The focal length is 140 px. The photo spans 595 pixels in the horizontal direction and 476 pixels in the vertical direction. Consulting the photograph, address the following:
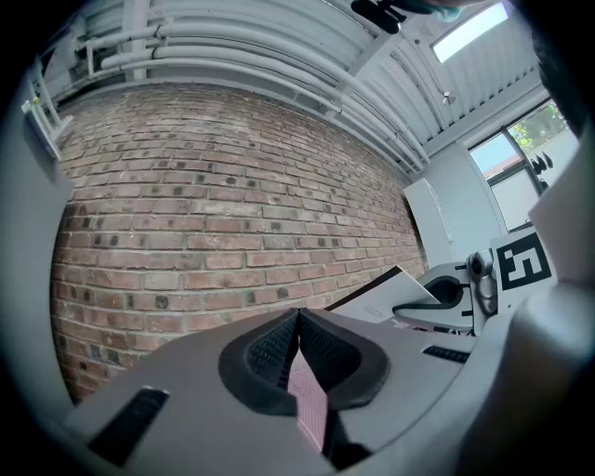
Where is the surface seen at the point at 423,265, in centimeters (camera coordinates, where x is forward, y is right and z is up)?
(112.6, 129.0, -27.0)

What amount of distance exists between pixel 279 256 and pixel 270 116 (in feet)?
2.923

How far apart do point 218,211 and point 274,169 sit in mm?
320

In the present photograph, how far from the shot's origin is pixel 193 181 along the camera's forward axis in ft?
1.355

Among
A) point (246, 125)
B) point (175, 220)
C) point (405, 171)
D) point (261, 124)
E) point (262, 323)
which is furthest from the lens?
point (405, 171)

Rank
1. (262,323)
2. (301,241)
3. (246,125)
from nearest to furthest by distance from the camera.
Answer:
(262,323), (301,241), (246,125)

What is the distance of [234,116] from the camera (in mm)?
595

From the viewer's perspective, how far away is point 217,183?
452mm

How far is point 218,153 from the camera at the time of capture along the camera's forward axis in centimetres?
48.7

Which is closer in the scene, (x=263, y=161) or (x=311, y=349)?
(x=311, y=349)

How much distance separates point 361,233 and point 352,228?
0.070 meters

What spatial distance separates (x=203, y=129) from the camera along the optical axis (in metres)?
0.484

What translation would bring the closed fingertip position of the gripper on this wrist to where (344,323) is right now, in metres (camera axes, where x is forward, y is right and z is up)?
(-0.031, 0.022, 0.000)

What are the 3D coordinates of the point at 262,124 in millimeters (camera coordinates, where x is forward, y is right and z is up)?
(668, -197, 669)

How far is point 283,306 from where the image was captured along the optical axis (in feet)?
1.423

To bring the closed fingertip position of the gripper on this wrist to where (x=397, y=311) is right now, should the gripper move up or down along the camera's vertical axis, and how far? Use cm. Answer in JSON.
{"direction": "down", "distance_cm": 4.6}

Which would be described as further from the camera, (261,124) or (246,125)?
(261,124)

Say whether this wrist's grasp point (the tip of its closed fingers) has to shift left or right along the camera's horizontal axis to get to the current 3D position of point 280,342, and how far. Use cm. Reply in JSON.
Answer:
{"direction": "left", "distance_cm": 1.8}

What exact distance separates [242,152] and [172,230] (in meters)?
0.429

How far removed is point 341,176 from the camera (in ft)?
2.737

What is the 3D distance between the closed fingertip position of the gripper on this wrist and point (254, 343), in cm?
6.0

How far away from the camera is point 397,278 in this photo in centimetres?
13.0

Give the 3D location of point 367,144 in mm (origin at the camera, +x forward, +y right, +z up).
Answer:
(1401, 860, 1146)

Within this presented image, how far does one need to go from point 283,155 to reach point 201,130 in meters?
0.419

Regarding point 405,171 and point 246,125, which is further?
point 405,171

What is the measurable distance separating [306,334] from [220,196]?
498 millimetres

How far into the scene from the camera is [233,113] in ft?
1.967
